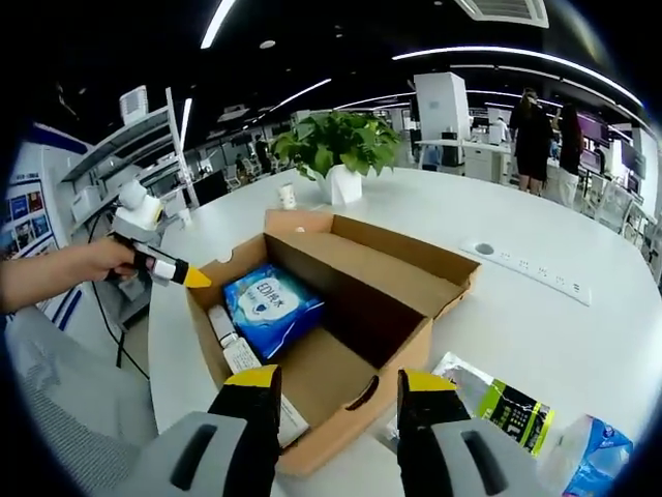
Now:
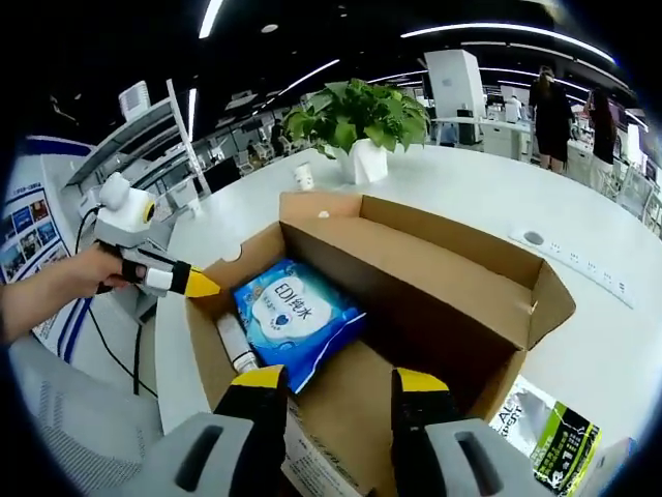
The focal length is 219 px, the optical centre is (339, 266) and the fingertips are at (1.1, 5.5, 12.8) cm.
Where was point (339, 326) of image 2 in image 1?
[302, 311]
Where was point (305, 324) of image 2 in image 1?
[278, 311]
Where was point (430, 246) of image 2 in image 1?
[386, 257]
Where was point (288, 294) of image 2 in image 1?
[267, 290]
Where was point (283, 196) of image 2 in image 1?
[268, 212]
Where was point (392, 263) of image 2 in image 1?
[352, 268]
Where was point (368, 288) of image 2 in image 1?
[331, 285]
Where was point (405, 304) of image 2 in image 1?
[359, 297]
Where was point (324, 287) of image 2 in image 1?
[295, 285]
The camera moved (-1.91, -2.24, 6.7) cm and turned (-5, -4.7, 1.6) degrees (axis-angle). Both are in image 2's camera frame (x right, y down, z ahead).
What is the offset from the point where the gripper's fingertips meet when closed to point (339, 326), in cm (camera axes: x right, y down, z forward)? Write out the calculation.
Match in image 1: (302, 311)
Lens distortion: small
Without the rotation = (302, 311) rotated by (5, 4.7, -1.6) degrees = (322, 292)
Disparity in y = 292 - 326 = -34 px
Pixels from centre = 292 - 266 = 26 px
Depth = (focal length * move down - pixels from centre * move ahead) / disparity = (219 * (-2.24) - 26 * 6.7) / (-34) = (-490.56 - 174.2) / (-34) = -664.76 / (-34) = 19.6 cm
Right of the camera = (x - centre x) * depth / focal length = (339 - 339) * 19.6 / 219 = 0.0 cm
Down from the camera = (y - centre y) * depth / focal length = (326 - 266) * 19.6 / 219 = 5.4 cm
From the fingertips = (right, down, depth) - fingertips = (0.0, 5.4, 19.6) - (1.1, 5.5, 12.8) = (-1.1, -0.1, 6.8) cm
Between the fingers? no
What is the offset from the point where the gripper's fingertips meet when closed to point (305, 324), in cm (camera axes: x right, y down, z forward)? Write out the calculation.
Match in image 1: (278, 311)
Lens distortion: small
Without the rotation = (278, 311) rotated by (5, 4.7, -1.6) degrees = (299, 292)
Disparity in y = 292 - 324 = -32 px
Pixels from centre = 292 - 266 = 26 px
Depth = (focal length * move down - pixels from centre * move ahead) / disparity = (219 * (-2.24) - 26 * 6.7) / (-32) = (-490.56 - 174.2) / (-32) = -664.76 / (-32) = 20.8 cm
Right of the camera ~ -3.3 cm
Down from the camera ~ 5.7 cm
From the fingertips = (right, down, depth) - fingertips = (-3.3, 5.7, 20.8) - (1.1, 5.5, 12.8) = (-4.4, 0.2, 8.0) cm
Between the fingers? no
